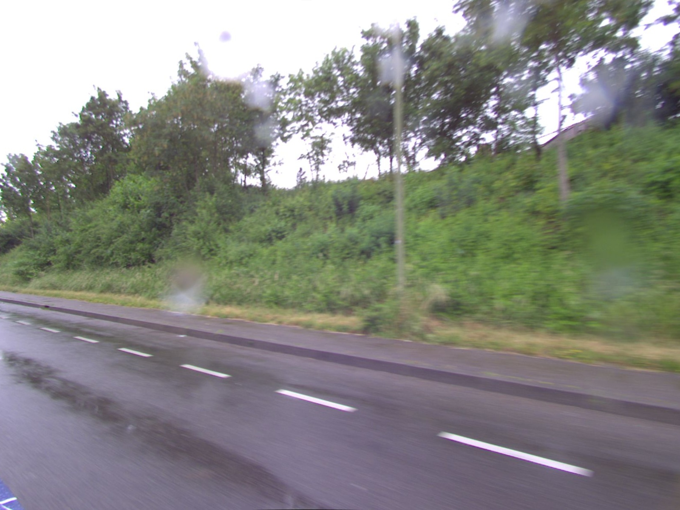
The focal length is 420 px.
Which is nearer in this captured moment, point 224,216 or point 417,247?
point 417,247

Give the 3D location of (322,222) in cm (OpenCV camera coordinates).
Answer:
(-60, -108, 1454)

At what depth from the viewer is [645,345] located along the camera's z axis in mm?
6048

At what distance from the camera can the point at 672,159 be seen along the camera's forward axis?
371 inches

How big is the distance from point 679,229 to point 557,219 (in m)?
2.27

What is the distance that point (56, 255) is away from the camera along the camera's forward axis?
2379 cm

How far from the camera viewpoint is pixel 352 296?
915 cm

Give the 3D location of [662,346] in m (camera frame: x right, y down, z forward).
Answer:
(4.32, 1.19, 6.05)

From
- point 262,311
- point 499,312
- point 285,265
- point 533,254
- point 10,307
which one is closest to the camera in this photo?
point 499,312

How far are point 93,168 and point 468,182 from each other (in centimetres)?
2778

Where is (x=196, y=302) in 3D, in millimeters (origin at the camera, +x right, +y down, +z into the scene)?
(-4250, 1372, 12224)

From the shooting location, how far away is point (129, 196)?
2129cm

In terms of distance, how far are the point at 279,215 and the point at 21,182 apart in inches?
1097

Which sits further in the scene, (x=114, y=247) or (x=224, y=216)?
(x=114, y=247)

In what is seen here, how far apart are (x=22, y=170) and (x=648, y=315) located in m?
39.3

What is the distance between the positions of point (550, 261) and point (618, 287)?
1.31 m

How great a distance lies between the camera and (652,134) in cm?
1146

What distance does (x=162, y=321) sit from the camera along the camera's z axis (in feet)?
32.2

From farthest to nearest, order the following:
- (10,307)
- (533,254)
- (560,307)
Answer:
(10,307)
(533,254)
(560,307)

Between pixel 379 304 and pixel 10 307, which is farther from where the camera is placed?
pixel 10 307

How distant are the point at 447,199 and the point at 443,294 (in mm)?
4337

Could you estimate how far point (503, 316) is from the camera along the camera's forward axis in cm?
755

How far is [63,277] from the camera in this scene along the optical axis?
2117 cm
